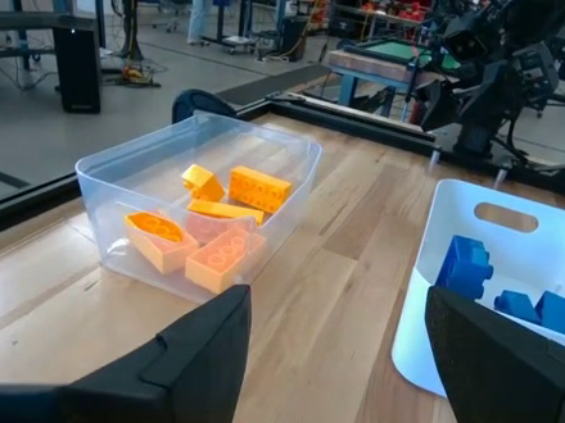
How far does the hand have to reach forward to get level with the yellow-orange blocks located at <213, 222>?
15cm
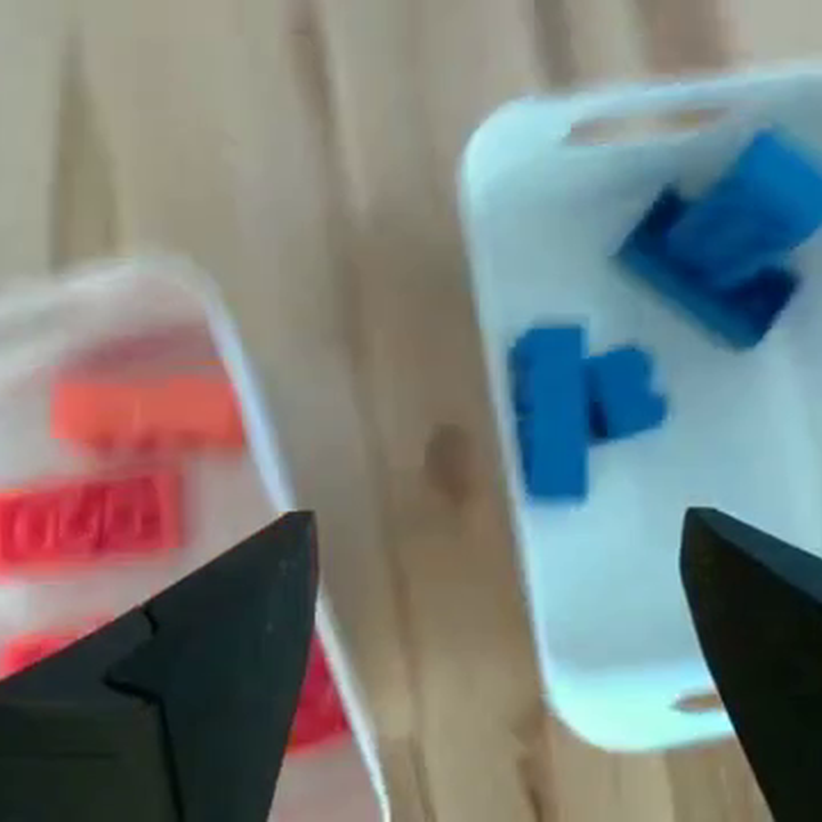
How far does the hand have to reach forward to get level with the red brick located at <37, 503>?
15cm
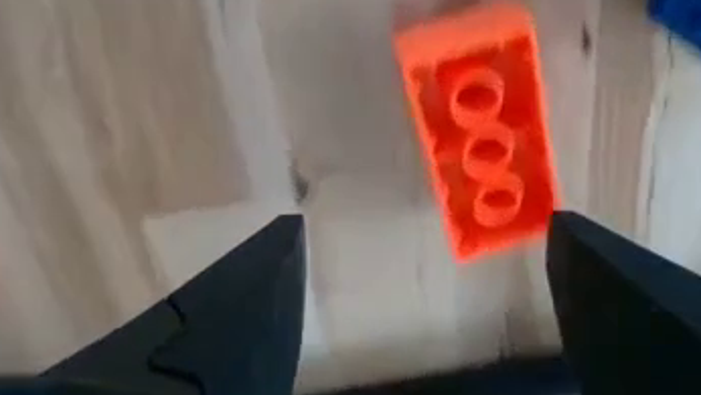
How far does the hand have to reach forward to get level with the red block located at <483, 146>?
6cm
